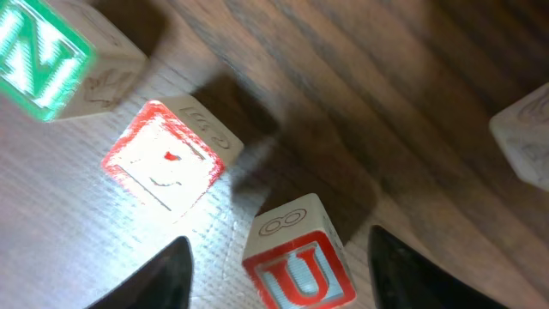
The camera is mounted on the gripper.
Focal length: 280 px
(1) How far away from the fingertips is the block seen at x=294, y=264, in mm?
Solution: 10 millimeters
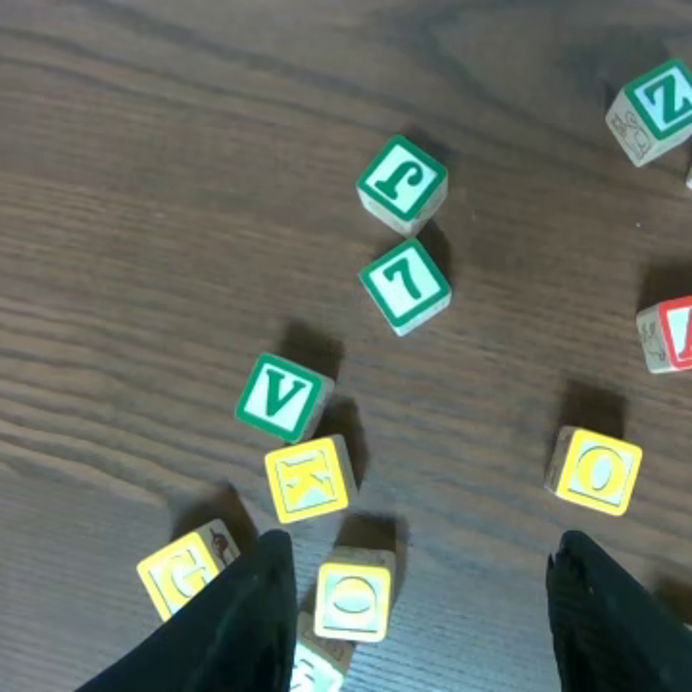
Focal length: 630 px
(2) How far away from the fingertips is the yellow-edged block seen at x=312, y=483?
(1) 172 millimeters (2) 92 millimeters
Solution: 1
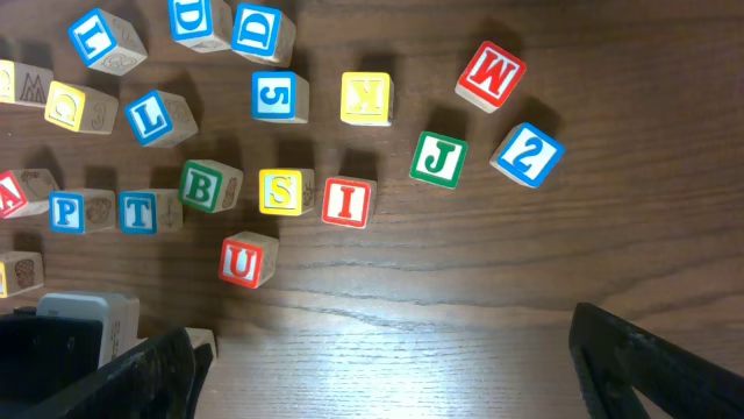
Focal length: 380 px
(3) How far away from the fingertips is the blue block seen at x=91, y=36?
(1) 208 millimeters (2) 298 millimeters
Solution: 2
